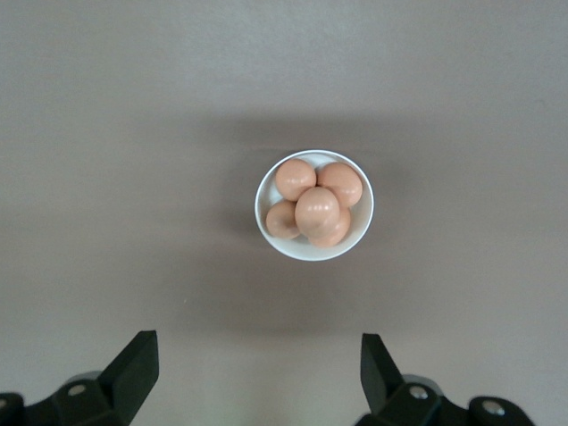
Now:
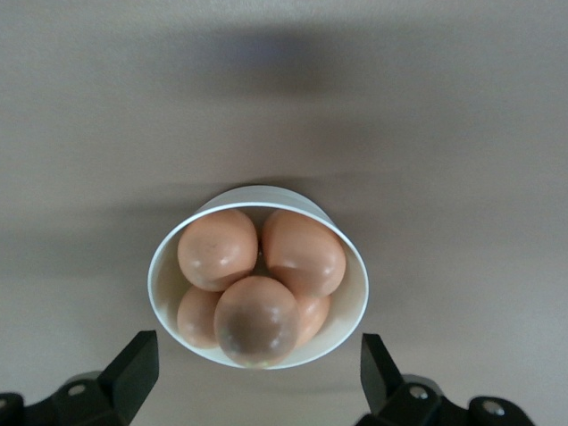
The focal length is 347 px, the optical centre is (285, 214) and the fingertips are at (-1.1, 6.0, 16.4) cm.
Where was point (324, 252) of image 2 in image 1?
[352, 181]
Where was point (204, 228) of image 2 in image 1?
[291, 165]
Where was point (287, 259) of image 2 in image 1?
[332, 183]
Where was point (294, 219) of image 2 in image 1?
[336, 164]
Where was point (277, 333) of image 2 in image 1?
[328, 215]
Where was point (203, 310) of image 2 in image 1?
[283, 212]
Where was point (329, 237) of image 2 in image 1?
[354, 174]
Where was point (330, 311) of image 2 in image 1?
[351, 226]
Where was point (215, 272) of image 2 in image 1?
[296, 185]
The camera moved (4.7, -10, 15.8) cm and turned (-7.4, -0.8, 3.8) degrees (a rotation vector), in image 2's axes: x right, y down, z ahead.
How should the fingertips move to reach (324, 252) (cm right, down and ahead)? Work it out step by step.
Match in image 1: (352, 181)
Lens distortion: small
With the camera's turn undone = (352, 181) rotated by (7.4, 0.8, -3.8) degrees = (355, 130)
Parallax in y = 130 - 252 = -122 px
Pixels from centre = 130 - 214 = -84 px
Depth = (focal length × move down - pixels from centre × move ahead) / parallax = (347 × (-10) - (-84) × 15.8) / (-122) = (-3470 - (-1327.2)) / (-122) = -2142.8 / (-122) = 17.6 cm
Right of the camera = (x - centre x) × depth / focal length = (324 - 285) × 17.6 / 347 = 2.0 cm
Down from the camera = (y - centre y) × depth / focal length = (252 - 214) × 17.6 / 347 = 1.9 cm
From the fingertips = (right, down, depth) - fingertips = (2.0, 1.9, 17.6) - (-1.1, 6.0, 16.4) = (3.1, -4.1, 1.2) cm
Between the fingers? no
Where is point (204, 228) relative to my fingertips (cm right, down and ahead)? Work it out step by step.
Match in image 1: (291, 165)
Lens distortion: small
With the camera's turn undone = (291, 165) rotated by (7.4, 0.8, -3.8) degrees = (291, 118)
Parallax in y = 118 - 228 = -110 px
Pixels from centre = 118 - 214 = -96 px
Depth = (focal length × move down - pixels from centre × move ahead) / parallax = (347 × (-10) - (-96) × 15.8) / (-110) = (-3470 - (-1516.8)) / (-110) = -1953.2 / (-110) = 17.8 cm
Right of the camera = (x - centre x) × depth / focal length = (204 - 285) × 17.8 / 347 = -4.2 cm
Down from the camera = (y - centre y) × depth / focal length = (228 - 214) × 17.8 / 347 = 0.7 cm
From the fingertips = (right, down, depth) - fingertips = (-4.2, 0.7, 17.8) - (-1.1, 6.0, 16.4) = (-3.1, -5.3, 1.4) cm
Between the fingers? no
